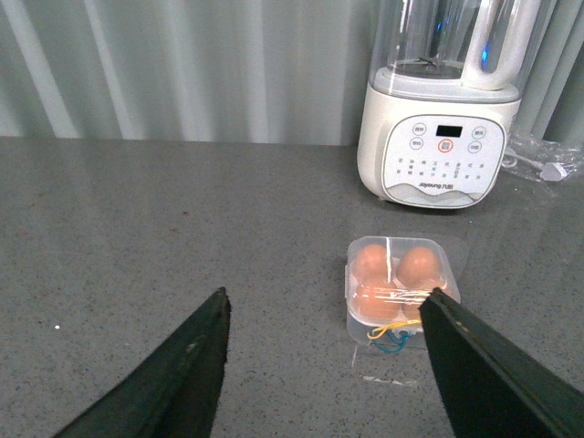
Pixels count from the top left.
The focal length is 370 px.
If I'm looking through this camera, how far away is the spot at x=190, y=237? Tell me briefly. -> The spot at x=190, y=237 lies at roughly 489 millimeters from the camera.
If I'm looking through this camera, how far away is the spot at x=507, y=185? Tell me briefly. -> The spot at x=507, y=185 lies at roughly 629 millimeters from the camera.
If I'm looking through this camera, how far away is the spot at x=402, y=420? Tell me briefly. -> The spot at x=402, y=420 lies at roughly 285 millimeters from the camera.
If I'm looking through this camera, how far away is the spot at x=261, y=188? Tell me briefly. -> The spot at x=261, y=188 lies at roughly 611 millimeters from the camera.
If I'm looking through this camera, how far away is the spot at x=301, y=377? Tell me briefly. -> The spot at x=301, y=377 lies at roughly 316 millimeters from the camera.
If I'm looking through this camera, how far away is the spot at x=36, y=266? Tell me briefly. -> The spot at x=36, y=266 lies at roughly 436 millimeters from the camera.
